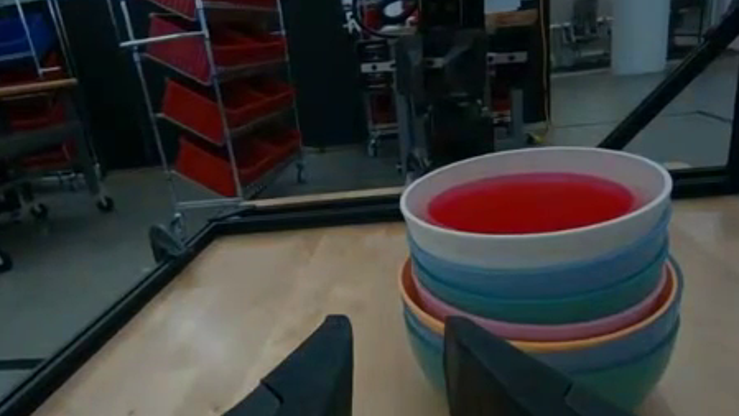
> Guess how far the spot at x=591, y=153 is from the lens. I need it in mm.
356 mm
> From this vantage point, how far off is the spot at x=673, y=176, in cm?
75 cm
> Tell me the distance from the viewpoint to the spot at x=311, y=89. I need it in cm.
424 cm
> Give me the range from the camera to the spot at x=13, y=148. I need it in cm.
339 cm
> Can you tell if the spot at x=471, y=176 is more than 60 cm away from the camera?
no
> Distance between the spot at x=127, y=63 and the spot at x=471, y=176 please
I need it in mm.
4892 mm
